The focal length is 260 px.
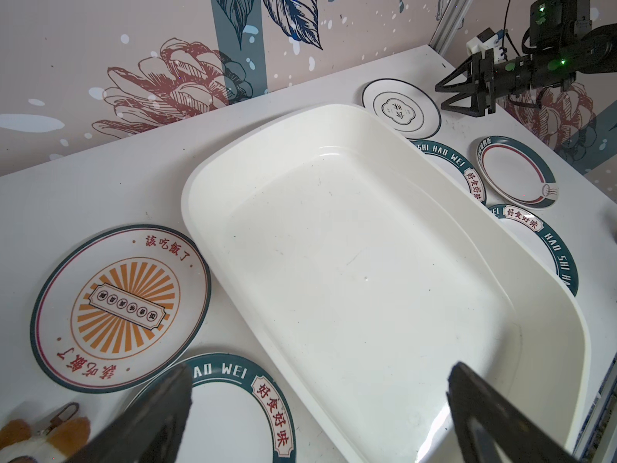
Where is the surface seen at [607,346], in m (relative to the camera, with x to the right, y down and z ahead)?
(0.471, 0.169, 0.392)

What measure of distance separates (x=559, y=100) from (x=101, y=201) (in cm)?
94.8

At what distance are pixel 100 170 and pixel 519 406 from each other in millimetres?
636

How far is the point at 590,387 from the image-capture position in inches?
14.24

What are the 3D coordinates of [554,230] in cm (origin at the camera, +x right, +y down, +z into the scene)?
(45.2, -0.1, 45.8)

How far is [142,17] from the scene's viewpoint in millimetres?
354

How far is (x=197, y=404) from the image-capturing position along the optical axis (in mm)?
289

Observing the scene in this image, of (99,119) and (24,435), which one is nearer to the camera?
(24,435)

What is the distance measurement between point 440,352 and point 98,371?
1.326ft

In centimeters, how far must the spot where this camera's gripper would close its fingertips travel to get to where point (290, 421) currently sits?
23.3

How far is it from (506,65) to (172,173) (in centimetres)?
60.4

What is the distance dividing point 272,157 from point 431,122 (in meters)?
0.39

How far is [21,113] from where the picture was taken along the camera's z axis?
35.3 centimetres

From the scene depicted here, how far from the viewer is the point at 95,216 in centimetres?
36.8

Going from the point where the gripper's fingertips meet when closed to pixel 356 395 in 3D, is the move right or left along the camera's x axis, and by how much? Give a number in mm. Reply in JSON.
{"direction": "right", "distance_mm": 55}

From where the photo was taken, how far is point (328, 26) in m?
0.53

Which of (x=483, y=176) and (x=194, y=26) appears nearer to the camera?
(x=194, y=26)

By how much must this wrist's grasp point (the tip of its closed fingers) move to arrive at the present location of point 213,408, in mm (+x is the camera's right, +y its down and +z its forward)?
(-105, 129, 194)

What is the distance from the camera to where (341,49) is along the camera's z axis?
58.4cm

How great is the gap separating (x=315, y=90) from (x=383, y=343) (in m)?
0.48

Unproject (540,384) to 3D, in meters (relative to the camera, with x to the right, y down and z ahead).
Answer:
(0.280, 0.172, 0.305)

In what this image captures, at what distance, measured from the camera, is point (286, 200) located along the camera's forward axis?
0.41 meters

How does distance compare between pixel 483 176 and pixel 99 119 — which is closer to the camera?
pixel 99 119

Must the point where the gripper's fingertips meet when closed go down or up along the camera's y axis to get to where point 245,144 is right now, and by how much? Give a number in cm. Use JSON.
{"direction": "up", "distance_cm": 15.8}

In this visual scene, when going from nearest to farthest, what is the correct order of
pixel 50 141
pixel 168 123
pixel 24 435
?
1. pixel 24 435
2. pixel 50 141
3. pixel 168 123

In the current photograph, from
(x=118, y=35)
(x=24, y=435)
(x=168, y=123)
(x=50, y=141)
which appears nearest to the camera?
(x=24, y=435)

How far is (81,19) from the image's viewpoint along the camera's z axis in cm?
32.3
